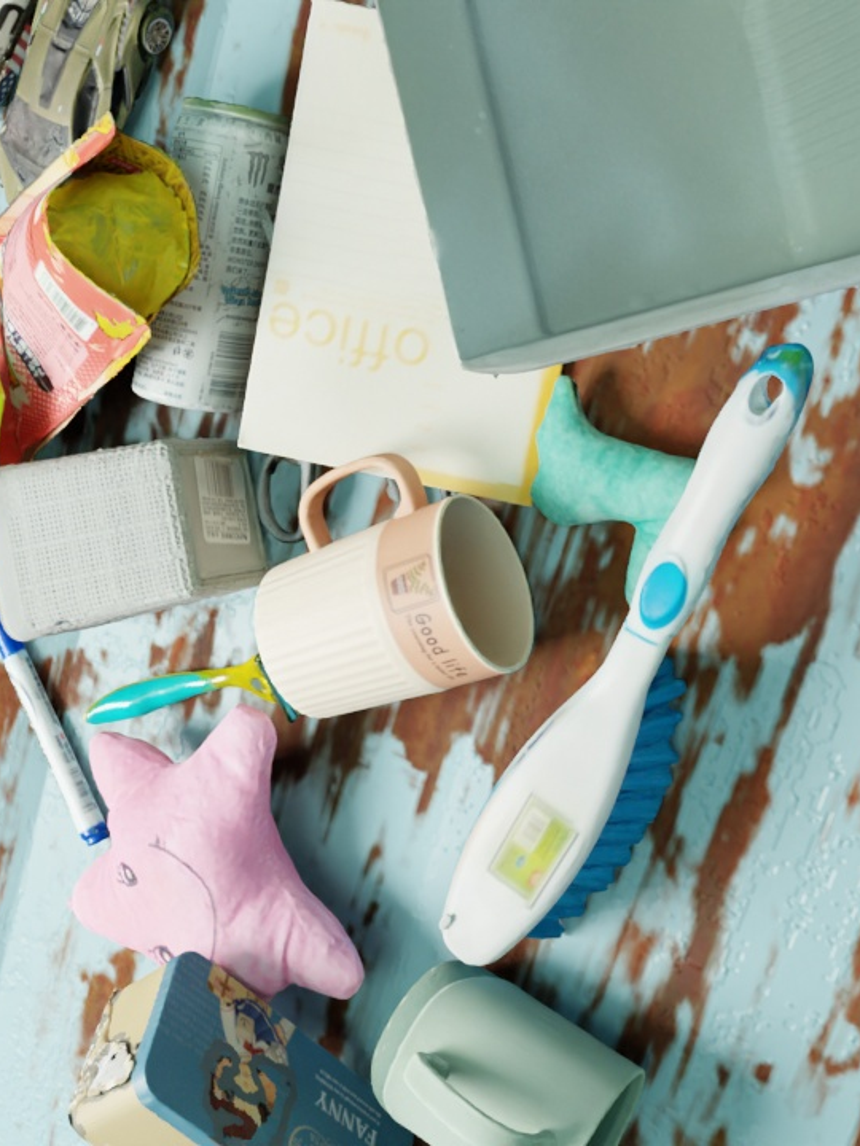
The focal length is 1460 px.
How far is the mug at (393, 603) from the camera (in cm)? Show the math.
Opposite edges: (254, 597), (531, 596)
Physical size parallel to the image plane ≈ 12.9 cm
Size in the image = √((531 - 254)² + (597 - 596)²) = 277 px
Depth = focal length · physical size / size in the image = 1460 · 12.9 / 277 = 68.0 cm
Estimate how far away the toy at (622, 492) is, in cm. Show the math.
Opposite edges: (535, 432), (668, 518)
Physical size parallel to the image plane ≈ 7.0 cm
Size in the image = √((668 - 535)² + (518 - 432)²) = 158 px
Depth = focal length · physical size / size in the image = 1460 · 7.0 / 158 = 64.7 cm
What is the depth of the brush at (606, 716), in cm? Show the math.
Opposite edges: (782, 345), (469, 967)
Physical size parallel to the image plane ≈ 29.3 cm
Size in the image = √((782 - 469)² + (967 - 345)²) = 696 px
Depth = focal length · physical size / size in the image = 1460 · 29.3 / 696 = 61.5 cm
